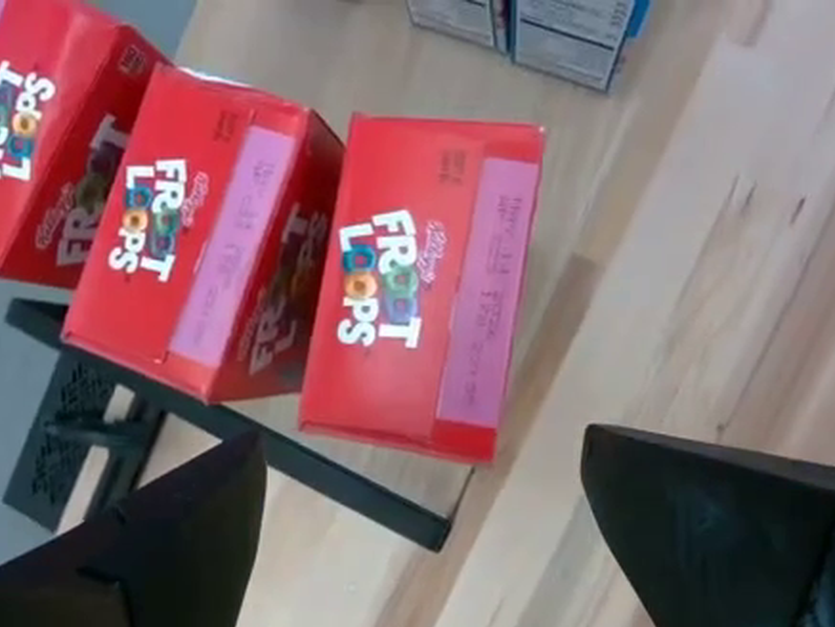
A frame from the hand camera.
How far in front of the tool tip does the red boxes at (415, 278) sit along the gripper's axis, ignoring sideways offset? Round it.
3 centimetres
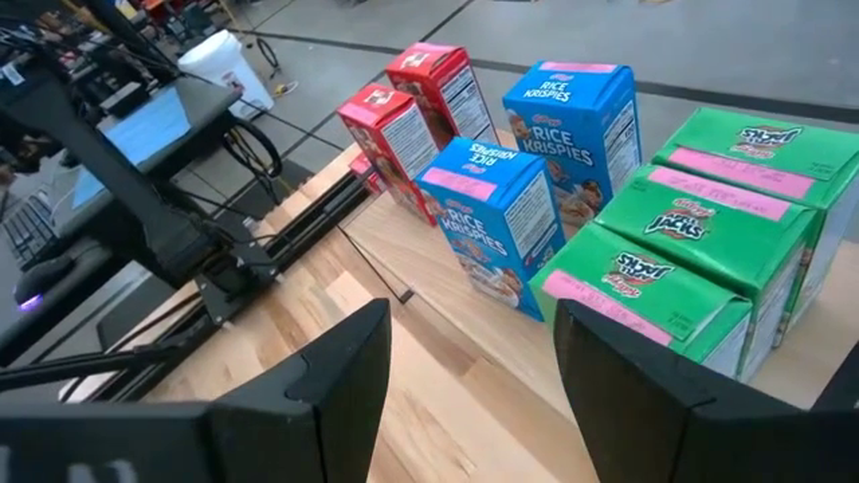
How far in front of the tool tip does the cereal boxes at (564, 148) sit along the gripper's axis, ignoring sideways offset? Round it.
21 centimetres
